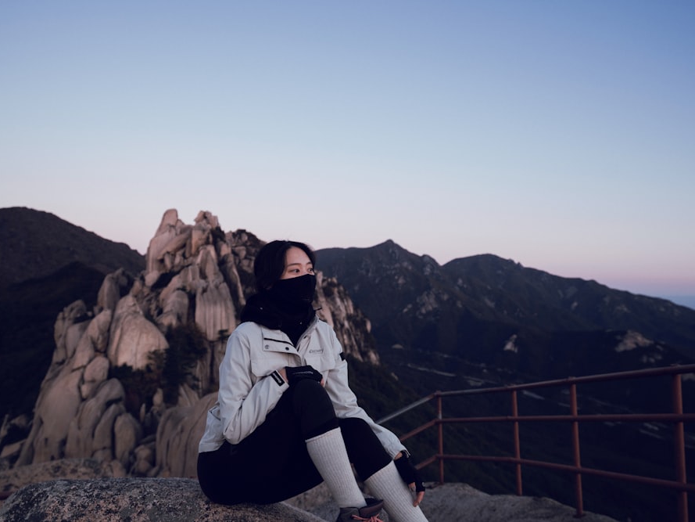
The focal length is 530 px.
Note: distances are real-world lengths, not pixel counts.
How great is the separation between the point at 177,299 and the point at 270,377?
35753 mm

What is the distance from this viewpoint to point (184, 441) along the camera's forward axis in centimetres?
1913

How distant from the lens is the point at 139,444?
26529 mm

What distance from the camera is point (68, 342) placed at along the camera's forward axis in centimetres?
3440

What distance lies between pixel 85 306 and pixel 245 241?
18.9 m

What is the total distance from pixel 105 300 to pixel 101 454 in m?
14.2

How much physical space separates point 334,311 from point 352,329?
6337 mm

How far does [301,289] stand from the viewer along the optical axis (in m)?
3.50

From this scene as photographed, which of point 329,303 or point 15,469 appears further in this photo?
point 329,303

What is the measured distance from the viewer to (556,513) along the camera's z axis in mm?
5346

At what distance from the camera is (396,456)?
3.13 metres

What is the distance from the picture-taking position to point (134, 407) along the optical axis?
29.2 meters

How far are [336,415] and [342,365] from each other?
51 cm

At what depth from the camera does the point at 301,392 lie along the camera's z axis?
2.90 metres

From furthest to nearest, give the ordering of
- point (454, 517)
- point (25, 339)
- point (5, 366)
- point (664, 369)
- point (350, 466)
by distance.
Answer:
point (25, 339)
point (5, 366)
point (454, 517)
point (664, 369)
point (350, 466)

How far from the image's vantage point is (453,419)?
20.6 feet

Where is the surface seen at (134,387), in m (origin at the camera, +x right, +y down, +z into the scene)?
(-12.22, 7.28, 30.38)

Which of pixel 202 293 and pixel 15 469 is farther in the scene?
pixel 202 293

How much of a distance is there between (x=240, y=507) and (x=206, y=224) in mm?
46314

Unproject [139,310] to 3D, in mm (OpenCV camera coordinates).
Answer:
(-13445, 3190, 34197)

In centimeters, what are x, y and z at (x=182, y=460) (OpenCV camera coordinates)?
(-585, 706, 1877)

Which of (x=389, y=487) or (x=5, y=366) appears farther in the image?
(x=5, y=366)

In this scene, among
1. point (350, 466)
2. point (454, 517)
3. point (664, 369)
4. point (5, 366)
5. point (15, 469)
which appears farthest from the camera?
point (5, 366)
